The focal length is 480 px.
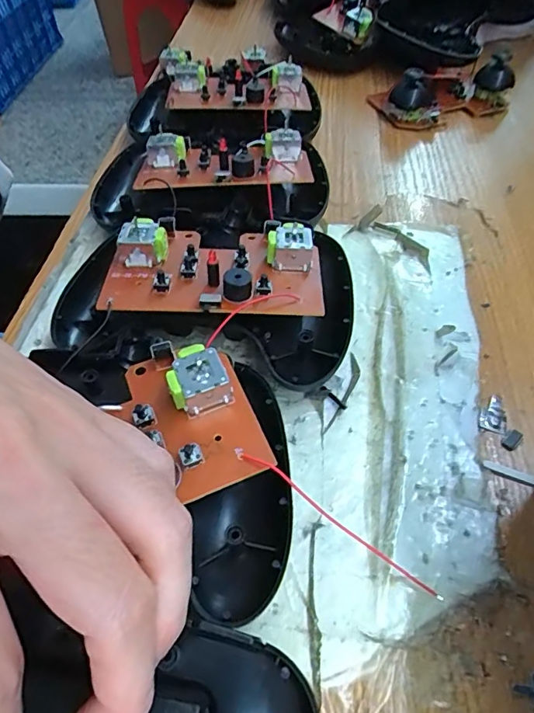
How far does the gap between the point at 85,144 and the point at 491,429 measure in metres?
1.849

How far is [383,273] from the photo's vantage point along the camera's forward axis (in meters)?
0.237

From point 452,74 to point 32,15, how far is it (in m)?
2.341

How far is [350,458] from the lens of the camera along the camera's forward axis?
179 mm

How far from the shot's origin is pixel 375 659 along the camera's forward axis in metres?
0.140

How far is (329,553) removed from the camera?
6.23 inches

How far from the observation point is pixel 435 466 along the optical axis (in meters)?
0.175

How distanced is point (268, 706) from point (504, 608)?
0.252ft

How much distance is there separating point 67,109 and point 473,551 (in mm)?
2178

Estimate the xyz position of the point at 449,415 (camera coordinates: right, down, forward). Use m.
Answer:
(0.071, 0.023, 0.188)

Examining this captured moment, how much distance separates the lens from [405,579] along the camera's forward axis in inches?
5.97

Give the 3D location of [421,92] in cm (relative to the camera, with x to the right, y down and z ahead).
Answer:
(10.2, -17.4, 31.8)

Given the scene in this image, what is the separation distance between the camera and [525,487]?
17.2cm

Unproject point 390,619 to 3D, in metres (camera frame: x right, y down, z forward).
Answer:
(0.037, 0.079, 0.146)

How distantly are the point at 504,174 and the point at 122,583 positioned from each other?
303mm

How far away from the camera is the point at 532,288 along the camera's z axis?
23.2 centimetres

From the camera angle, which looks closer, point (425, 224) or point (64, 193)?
point (425, 224)

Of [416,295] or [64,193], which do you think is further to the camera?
[64,193]

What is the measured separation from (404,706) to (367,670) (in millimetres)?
12

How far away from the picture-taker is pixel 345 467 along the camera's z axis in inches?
6.93

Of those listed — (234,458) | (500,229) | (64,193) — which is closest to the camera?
(234,458)

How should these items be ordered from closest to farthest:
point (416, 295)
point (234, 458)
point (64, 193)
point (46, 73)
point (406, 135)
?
point (234, 458) → point (416, 295) → point (406, 135) → point (64, 193) → point (46, 73)

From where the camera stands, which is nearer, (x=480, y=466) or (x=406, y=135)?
(x=480, y=466)
